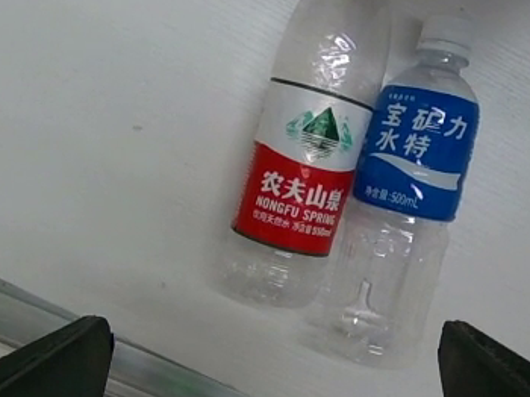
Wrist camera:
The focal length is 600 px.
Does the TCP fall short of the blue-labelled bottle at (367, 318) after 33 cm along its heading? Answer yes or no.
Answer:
No.
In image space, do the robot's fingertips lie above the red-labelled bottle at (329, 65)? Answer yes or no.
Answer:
No.
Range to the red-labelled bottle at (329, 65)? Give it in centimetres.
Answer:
32.1 cm.
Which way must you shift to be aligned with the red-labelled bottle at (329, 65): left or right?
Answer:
Right.
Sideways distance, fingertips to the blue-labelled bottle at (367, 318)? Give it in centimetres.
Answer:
Right: 5.6 cm.
